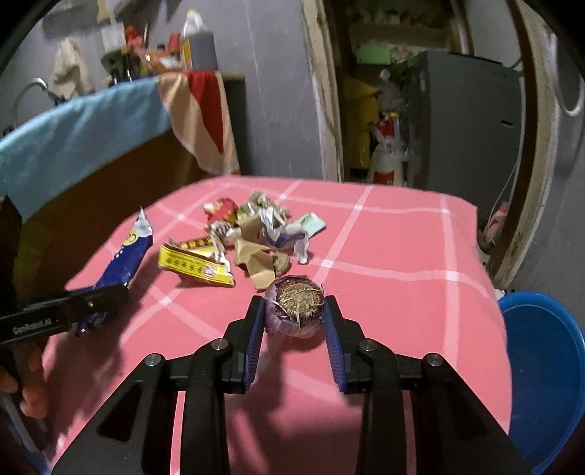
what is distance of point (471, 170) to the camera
27.6 in
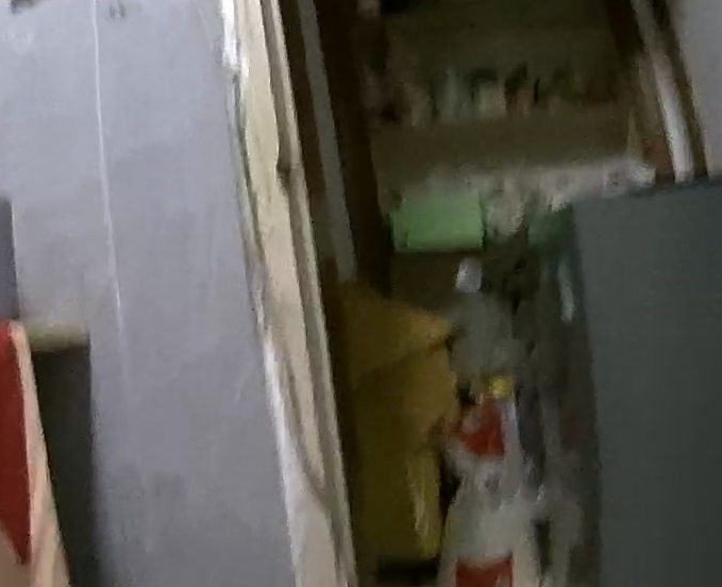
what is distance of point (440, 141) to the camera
74.9 in
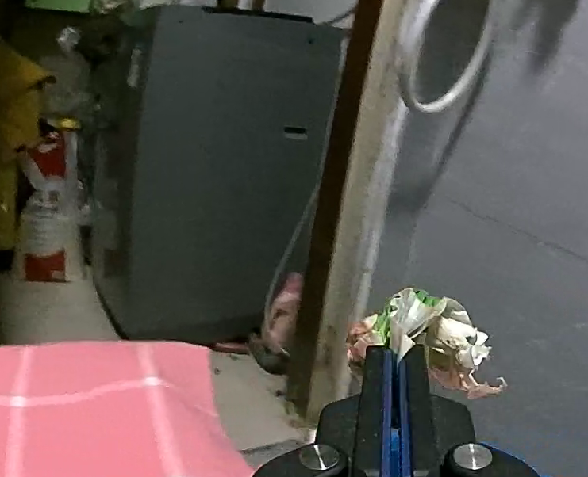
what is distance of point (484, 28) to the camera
27.4 in
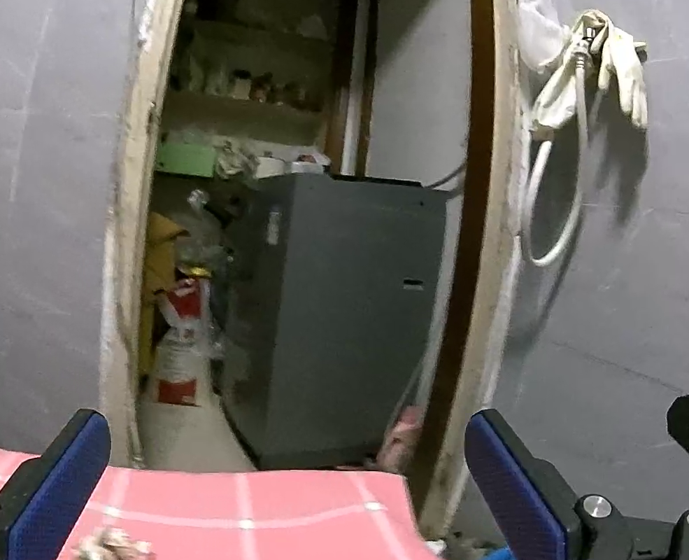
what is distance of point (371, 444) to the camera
48.9 in
